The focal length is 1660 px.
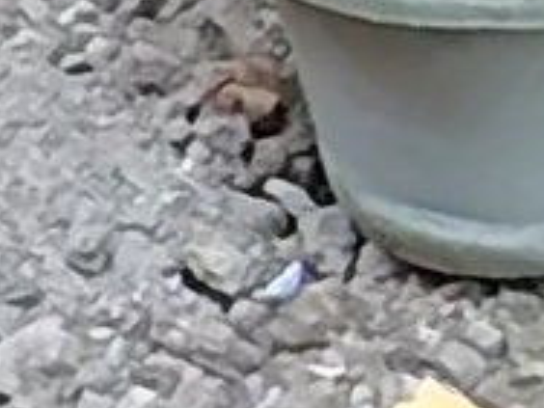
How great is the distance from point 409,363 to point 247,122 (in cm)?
15.6

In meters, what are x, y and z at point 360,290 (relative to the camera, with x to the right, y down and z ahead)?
(0.038, 0.038, 0.722)

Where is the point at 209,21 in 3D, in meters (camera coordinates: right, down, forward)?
(-0.033, -0.096, 0.870)

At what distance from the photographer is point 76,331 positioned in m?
0.70

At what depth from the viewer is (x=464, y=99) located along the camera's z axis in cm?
63.2

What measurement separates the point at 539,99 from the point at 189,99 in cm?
20.7

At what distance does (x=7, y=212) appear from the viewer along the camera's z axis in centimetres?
73.8

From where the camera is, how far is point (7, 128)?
75.5cm

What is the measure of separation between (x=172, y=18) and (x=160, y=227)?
20.3 cm

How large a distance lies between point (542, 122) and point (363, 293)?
0.12 m

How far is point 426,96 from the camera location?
2.063 ft

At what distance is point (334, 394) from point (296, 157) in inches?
5.59

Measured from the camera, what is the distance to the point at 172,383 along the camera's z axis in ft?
2.24

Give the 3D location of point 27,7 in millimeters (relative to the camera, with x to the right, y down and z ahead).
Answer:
(-134, -108, 907)

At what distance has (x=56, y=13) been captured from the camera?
90.0 cm

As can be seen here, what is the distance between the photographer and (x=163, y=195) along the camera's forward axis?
73.2cm

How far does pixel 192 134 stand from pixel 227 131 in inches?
0.66

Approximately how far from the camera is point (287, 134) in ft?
2.52
